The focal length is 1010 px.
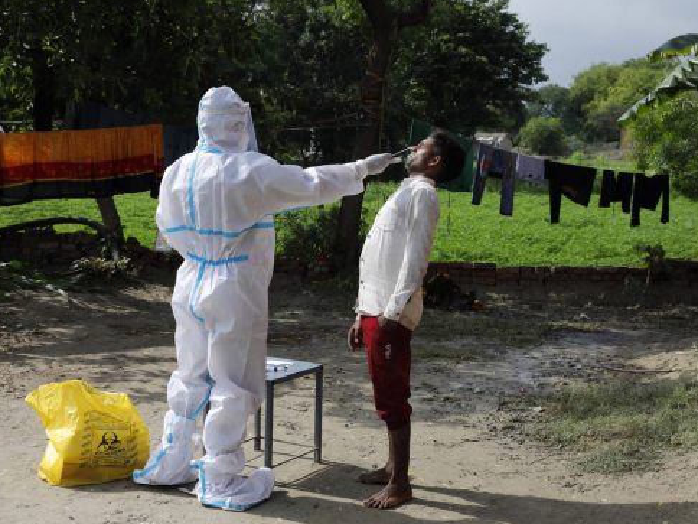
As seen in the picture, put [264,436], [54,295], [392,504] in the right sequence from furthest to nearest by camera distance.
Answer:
1. [54,295]
2. [264,436]
3. [392,504]

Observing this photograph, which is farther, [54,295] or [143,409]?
[54,295]

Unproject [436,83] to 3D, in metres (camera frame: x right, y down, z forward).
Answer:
(2.41, -4.94, 27.81)

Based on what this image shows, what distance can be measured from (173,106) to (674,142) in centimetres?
625

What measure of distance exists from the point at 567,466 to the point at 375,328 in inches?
60.8

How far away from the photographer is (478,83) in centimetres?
2807

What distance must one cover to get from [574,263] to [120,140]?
642 cm

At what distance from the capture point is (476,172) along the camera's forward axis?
12.0 meters

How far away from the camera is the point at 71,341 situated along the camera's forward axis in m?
9.44

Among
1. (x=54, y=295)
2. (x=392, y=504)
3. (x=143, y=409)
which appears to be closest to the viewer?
(x=392, y=504)

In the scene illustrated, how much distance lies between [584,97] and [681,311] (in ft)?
212

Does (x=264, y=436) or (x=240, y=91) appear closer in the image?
(x=264, y=436)

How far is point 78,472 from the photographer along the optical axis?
16.7 ft

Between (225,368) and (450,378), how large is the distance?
345cm

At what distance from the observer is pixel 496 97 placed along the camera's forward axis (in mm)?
28825

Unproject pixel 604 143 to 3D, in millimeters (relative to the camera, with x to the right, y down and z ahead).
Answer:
(12438, -5746, 49024)

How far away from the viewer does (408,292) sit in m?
4.71

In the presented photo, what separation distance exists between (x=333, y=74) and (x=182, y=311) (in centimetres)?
2491

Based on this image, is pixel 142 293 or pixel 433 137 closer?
pixel 433 137

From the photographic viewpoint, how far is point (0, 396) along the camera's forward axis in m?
7.13

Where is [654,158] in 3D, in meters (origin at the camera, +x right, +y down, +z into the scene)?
(3.84, -1.31, 12.69)

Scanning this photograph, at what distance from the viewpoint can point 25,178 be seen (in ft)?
38.7

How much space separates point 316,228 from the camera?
12.9 metres
